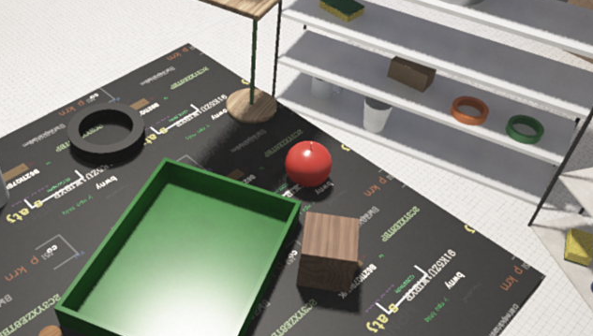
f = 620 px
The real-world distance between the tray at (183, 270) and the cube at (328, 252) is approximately 176 millimeters.
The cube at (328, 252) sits 695 millimeters from the camera.
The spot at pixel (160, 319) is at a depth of 683 millimeters.
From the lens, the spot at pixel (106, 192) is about 810 millimeters away.
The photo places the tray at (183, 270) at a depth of 731 millimeters.
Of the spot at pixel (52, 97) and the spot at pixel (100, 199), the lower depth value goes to the spot at pixel (100, 199).
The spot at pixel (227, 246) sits 762 millimeters from the camera.
